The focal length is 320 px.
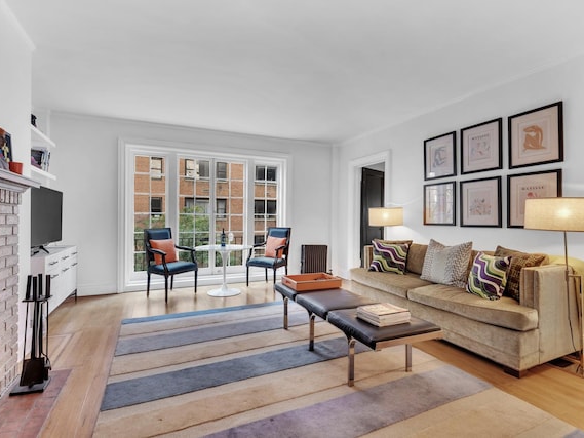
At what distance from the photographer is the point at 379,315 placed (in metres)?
2.06

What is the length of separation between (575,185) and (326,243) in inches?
147

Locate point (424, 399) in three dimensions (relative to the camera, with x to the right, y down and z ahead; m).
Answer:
(0.81, 1.11, 1.97)

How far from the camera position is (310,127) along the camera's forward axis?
193 inches

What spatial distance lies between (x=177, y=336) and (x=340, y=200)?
3.90m

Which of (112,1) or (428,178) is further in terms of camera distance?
(428,178)

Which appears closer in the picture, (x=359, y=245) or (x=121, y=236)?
(x=121, y=236)

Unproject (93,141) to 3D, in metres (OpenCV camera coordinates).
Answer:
(-2.75, -1.08, 4.29)

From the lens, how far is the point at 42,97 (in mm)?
3578

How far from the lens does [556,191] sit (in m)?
2.88

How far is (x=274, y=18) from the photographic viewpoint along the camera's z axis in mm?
2212

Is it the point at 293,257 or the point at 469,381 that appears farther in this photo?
the point at 293,257

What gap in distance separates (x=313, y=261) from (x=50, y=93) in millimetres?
4390

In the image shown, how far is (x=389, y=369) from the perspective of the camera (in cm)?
235

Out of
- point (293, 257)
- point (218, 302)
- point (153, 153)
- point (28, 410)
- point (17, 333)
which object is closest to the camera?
point (28, 410)

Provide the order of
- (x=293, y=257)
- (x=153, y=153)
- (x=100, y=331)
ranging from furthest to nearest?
(x=293, y=257), (x=153, y=153), (x=100, y=331)

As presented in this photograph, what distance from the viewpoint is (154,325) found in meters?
3.16

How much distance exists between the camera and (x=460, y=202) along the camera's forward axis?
373cm

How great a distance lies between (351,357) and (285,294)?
98 cm

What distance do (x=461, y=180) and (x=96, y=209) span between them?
471 centimetres

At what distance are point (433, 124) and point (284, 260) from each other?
2749 mm

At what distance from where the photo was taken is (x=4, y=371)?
75.6 inches

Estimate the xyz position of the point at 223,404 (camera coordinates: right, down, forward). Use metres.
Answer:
(-0.41, 1.11, 1.87)
